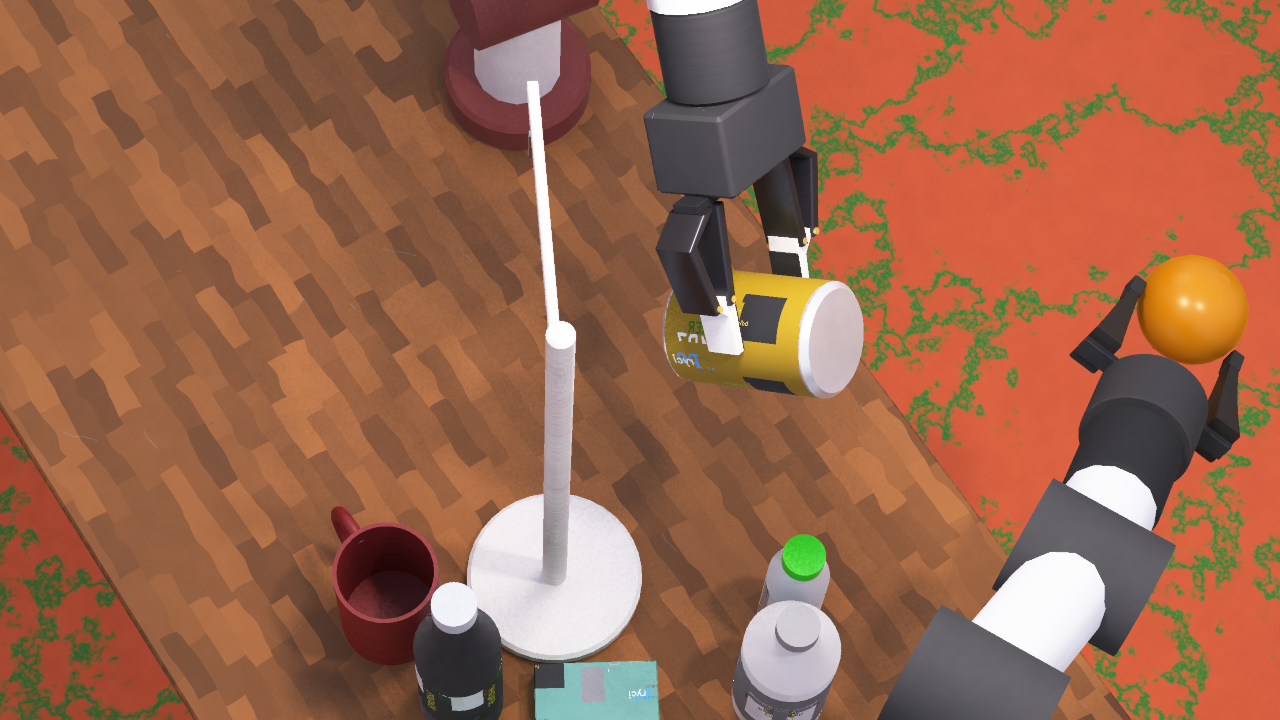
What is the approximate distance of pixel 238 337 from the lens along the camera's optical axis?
6.917 ft

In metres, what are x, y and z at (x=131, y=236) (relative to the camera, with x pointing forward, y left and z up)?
(2.137, 0.393, 0.095)

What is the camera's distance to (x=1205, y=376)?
288.9 centimetres

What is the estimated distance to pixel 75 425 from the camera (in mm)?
2076

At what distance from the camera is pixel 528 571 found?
6.662 ft

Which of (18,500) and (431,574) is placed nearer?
(431,574)

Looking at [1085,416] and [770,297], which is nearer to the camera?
[770,297]

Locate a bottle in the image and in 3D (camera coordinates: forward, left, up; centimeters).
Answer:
(786,663), at (187.9, -10.0, -20.6)

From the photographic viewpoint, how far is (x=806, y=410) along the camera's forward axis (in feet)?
6.898

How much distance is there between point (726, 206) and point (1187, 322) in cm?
38.4

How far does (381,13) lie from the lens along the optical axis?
2221mm

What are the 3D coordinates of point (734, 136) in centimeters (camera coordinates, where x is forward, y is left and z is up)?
(165.3, -5.7, 13.4)

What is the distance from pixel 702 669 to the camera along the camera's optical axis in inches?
79.58

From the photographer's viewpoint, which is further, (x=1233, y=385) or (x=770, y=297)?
(x=1233, y=385)

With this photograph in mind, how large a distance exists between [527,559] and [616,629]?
0.276ft

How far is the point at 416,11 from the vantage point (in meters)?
2.223

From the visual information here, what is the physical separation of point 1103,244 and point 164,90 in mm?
1156

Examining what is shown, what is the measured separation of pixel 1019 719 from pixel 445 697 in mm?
438

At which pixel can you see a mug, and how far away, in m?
(382,586), 2.032 m
